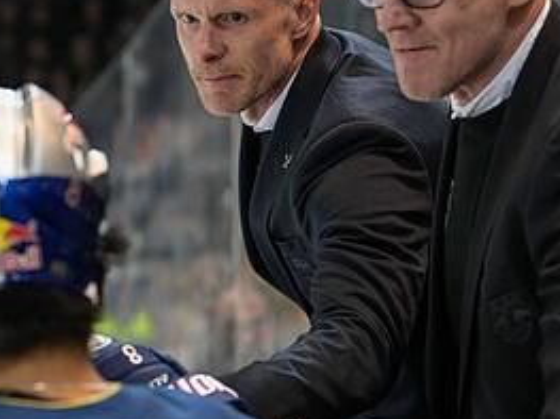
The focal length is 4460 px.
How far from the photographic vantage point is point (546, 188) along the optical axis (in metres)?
3.80

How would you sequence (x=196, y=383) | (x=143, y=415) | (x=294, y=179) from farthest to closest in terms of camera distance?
(x=294, y=179)
(x=196, y=383)
(x=143, y=415)

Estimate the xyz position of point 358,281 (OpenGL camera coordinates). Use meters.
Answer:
(0.07, -0.07, -4.24)

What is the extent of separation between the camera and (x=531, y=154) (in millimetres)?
3855

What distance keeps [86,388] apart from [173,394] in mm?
100

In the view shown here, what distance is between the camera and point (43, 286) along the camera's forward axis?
2.89 meters

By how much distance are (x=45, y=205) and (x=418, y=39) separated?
1177 millimetres

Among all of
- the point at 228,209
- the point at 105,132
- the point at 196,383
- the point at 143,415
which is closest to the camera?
the point at 143,415

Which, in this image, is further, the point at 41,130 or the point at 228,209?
the point at 228,209

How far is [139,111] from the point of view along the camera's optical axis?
520 inches

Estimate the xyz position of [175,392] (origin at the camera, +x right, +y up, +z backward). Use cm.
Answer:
(-7, -13, -305)

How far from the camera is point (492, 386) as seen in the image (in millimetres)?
3906

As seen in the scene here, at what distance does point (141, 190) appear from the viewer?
43.4 feet

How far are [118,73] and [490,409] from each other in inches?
420

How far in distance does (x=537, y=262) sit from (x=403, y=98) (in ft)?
3.03

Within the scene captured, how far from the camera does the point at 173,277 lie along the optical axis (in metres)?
12.0

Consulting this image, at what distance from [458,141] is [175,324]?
779 cm

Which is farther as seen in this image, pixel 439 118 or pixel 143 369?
pixel 439 118

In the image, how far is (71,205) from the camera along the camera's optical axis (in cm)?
296

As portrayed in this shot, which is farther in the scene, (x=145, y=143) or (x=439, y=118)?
(x=145, y=143)

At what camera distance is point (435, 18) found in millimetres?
4038

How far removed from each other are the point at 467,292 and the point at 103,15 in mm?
27111

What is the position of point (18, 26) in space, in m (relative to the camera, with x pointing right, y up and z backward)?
(-1.83, 1.28, -31.09)
